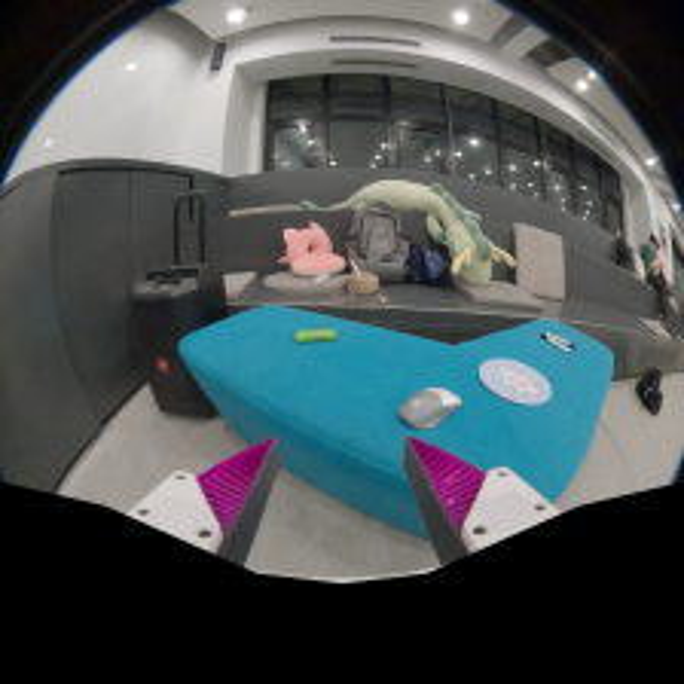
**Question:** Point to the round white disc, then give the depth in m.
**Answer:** (517,383), 0.515 metres

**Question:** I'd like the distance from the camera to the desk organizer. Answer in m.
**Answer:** No desk organizer visible

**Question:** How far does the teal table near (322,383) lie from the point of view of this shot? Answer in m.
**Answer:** 0.547

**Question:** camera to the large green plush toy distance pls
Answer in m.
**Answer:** 1.376

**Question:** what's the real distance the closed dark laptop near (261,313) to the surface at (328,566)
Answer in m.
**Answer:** Can't see any closed dark laptop

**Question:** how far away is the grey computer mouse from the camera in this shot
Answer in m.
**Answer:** 0.426

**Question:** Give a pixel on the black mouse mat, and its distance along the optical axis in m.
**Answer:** Can't see any black mouse mat

